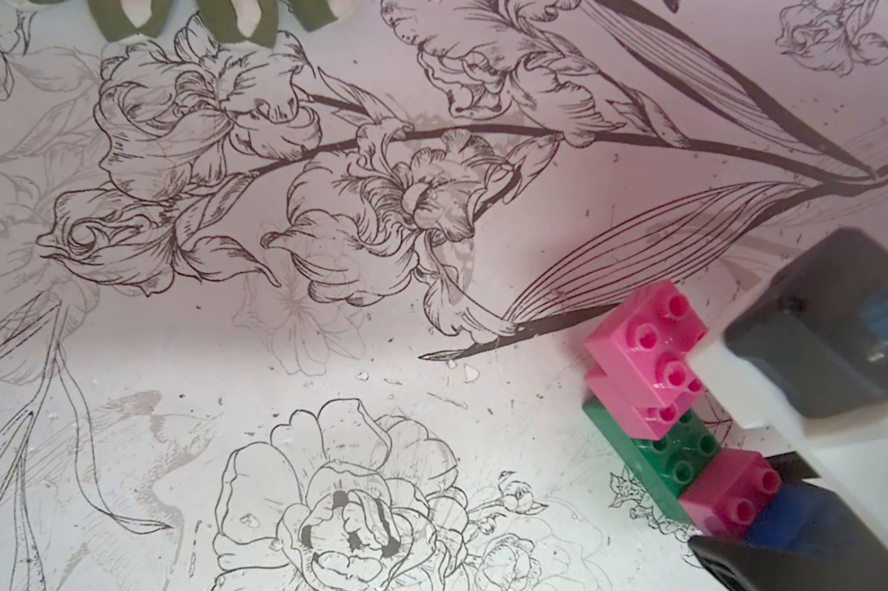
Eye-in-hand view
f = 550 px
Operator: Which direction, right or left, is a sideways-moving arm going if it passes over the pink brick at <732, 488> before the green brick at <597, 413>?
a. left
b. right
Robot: a
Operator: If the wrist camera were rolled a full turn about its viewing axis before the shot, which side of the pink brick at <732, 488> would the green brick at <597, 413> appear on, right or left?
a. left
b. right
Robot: a
